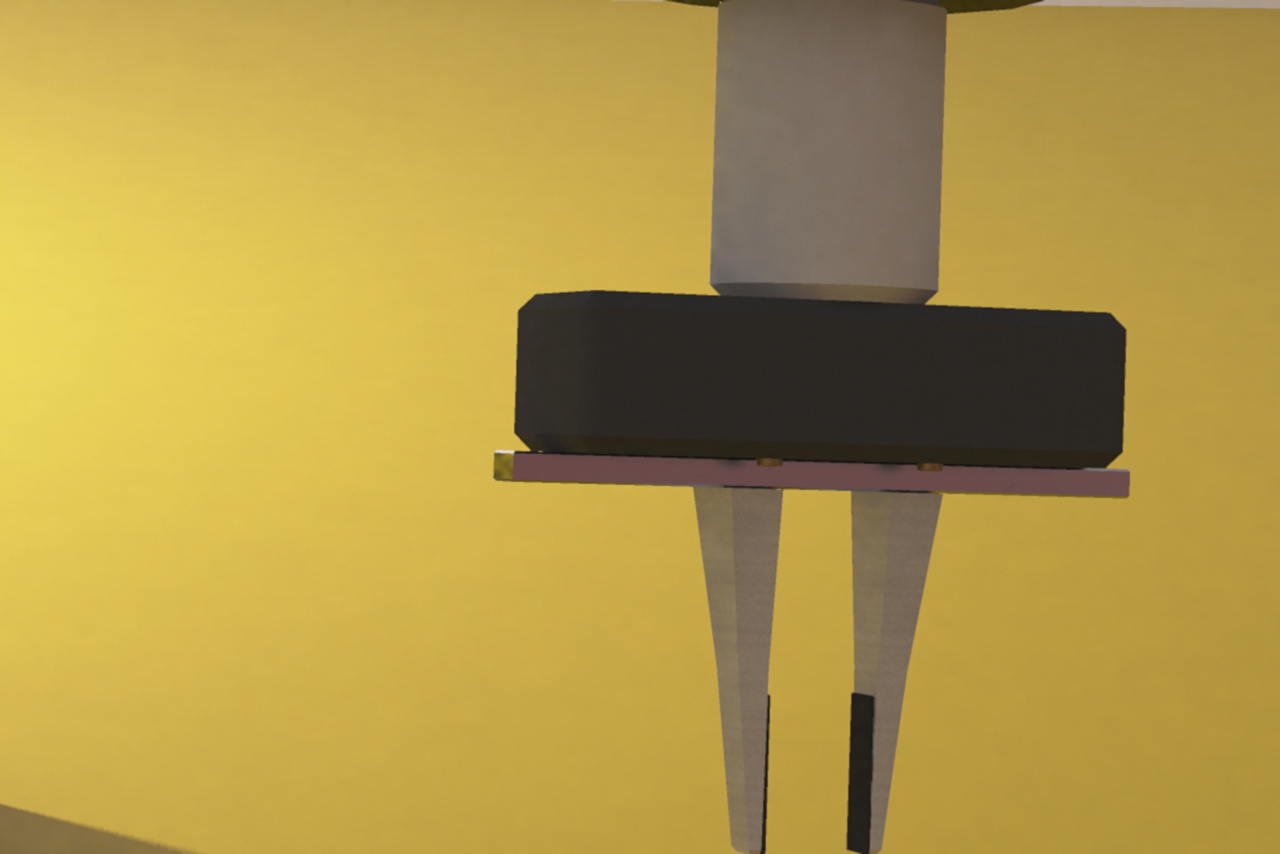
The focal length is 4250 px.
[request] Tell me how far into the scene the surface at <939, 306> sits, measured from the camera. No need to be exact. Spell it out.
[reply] Eighty-three centimetres.
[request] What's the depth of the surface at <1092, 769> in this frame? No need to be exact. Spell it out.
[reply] Two hundred six centimetres.
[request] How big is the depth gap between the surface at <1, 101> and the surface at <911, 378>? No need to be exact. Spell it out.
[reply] Three hundred twelve centimetres.
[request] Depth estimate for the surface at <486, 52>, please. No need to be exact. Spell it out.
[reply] Four hundred thirty-five centimetres.
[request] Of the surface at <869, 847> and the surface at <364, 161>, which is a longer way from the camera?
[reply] The surface at <364, 161>.
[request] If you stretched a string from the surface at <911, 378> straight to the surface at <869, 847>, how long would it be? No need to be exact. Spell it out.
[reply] Nine centimetres.
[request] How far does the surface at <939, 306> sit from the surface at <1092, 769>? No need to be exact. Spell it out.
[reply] One hundred twenty-five centimetres.
